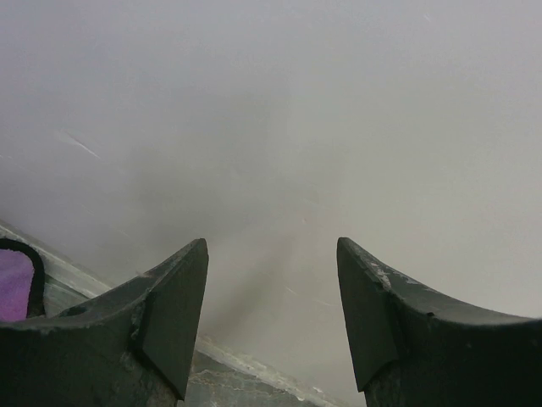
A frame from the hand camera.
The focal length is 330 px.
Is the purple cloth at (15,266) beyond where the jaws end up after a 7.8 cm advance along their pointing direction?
no

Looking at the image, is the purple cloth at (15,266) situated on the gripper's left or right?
left

